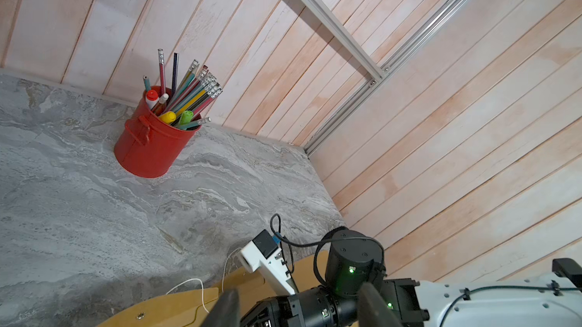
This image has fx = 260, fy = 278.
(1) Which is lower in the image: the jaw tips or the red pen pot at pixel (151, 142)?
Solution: the jaw tips
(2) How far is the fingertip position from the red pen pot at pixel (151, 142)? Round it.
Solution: approx 38 cm
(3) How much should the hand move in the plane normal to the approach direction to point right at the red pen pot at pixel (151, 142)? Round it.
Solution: left: 22 cm, down: 8 cm
